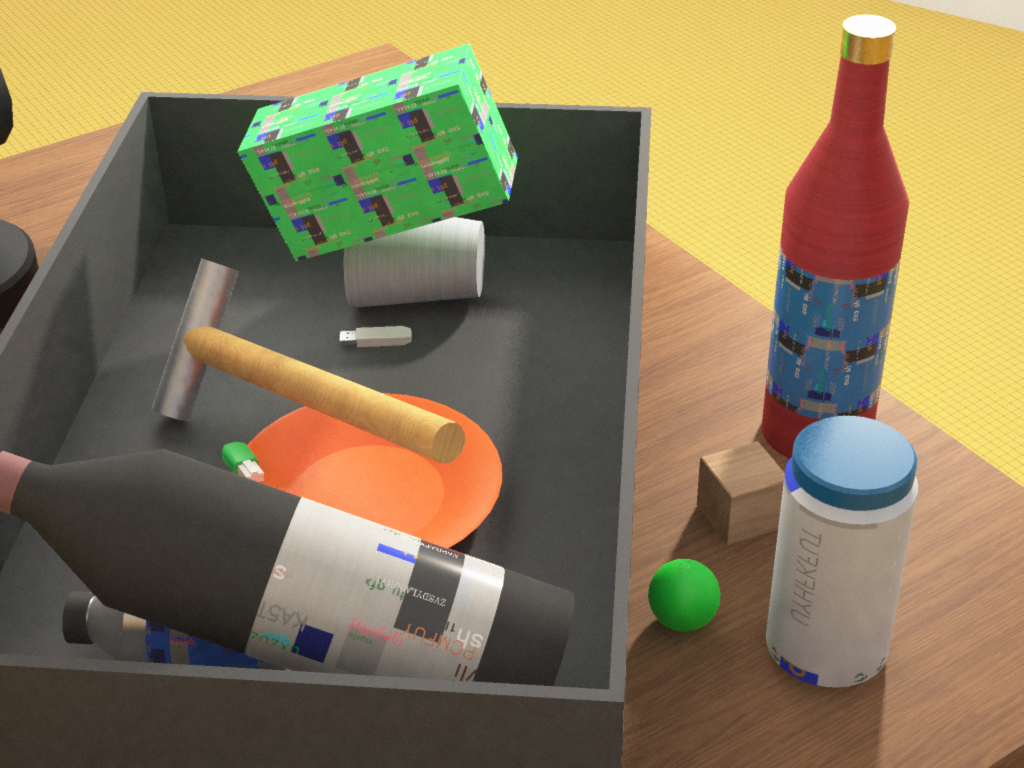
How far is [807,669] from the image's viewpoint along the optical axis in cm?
92.9

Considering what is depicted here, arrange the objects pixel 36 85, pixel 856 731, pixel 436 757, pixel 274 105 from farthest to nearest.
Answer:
pixel 36 85 > pixel 274 105 > pixel 856 731 > pixel 436 757

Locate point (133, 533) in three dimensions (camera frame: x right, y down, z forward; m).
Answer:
(-0.191, 0.075, 0.822)

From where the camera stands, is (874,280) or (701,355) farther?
(701,355)

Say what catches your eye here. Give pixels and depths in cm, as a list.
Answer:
- jar (841,550): 86.8 cm
- cube (740,492): 101.2 cm

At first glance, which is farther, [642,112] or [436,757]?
[642,112]

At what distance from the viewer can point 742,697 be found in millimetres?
934

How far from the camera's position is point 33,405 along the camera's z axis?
1063mm

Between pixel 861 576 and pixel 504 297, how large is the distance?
45.6 centimetres

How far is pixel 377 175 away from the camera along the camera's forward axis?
3.676 ft

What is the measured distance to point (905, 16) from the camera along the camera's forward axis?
342.8 cm

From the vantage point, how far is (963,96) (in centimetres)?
314.1

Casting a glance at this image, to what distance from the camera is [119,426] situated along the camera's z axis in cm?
113.5

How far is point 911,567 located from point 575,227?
0.43 m

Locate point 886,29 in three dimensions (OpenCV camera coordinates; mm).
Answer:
(216, -204, 939)

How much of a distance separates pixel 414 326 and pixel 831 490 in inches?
17.94

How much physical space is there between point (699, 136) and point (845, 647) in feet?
7.25

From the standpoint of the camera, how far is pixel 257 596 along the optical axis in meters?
0.83
